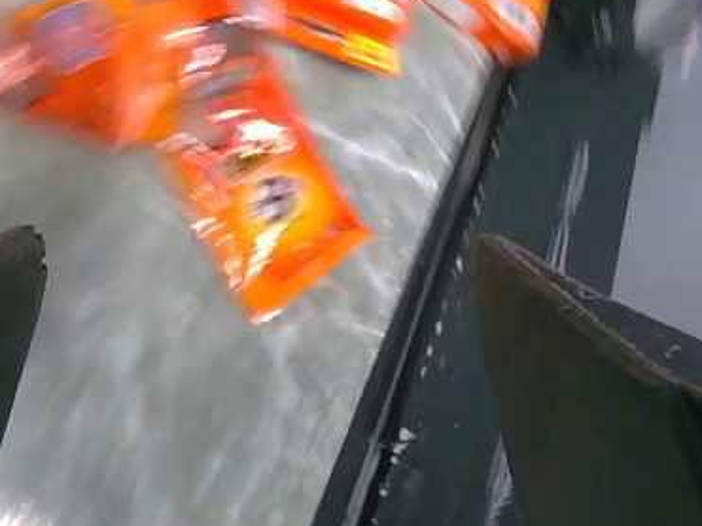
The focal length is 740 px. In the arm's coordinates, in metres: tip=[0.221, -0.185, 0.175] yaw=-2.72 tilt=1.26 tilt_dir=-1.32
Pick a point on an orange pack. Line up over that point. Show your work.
Orange pack: pixel (269, 210)
Going straight down, the gripper lands at: (68, 326)
Offset right in the image ≈ 0.081 m
Offset up in the image ≈ 0.056 m
Image right, in the arm's axes = (cos(yaw), sin(yaw)) = (cos(-2.72), sin(-2.72)) = (-0.912, -0.409)
Image up, in the arm's axes = (-sin(yaw), cos(yaw)) = (0.409, -0.912)
Move = offset right × image right + offset up × image up = 0.081 × (-0.912, -0.409) + 0.056 × (0.409, -0.912) = (-0.051, -0.084) m
New position = tip + move = (0.221, -0.185) + (-0.051, -0.084) = (0.170, -0.269) m
Length of the move = √((-0.051)² + (-0.084)²) = 0.098 m
Lined up before moving (within 0.02 m)? 0.098 ≥ 0.02, so no
